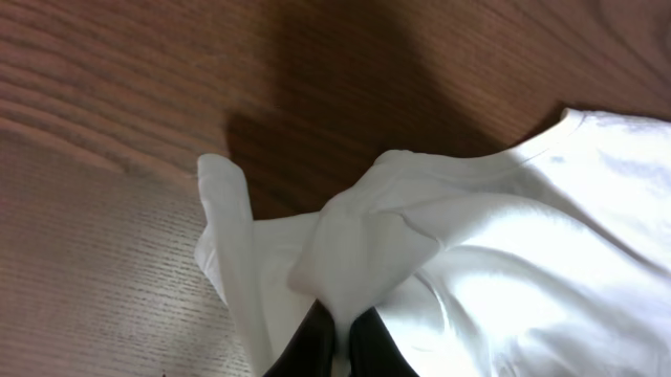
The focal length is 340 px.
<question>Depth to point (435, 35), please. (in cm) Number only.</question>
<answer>24.2</answer>
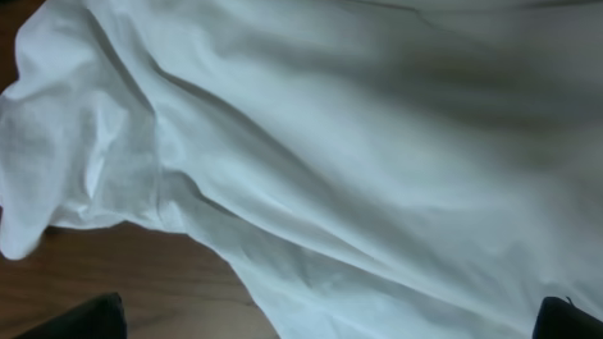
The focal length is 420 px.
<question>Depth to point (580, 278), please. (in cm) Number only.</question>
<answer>24.3</answer>
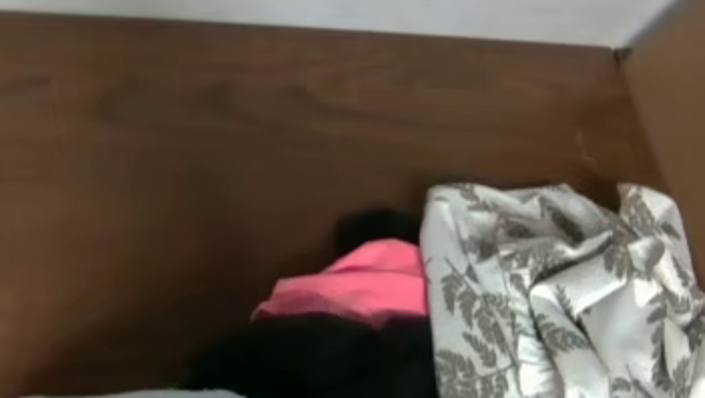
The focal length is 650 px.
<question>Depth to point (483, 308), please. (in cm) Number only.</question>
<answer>45.4</answer>
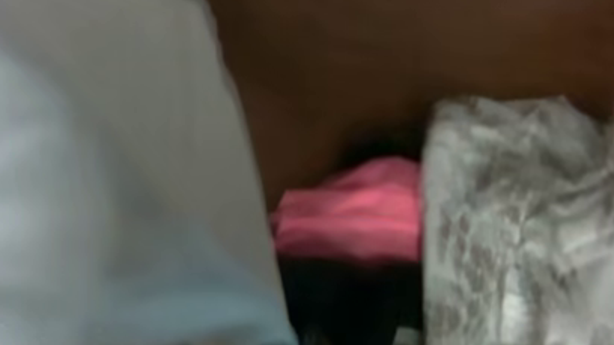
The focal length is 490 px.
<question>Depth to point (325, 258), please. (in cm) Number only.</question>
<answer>35.1</answer>
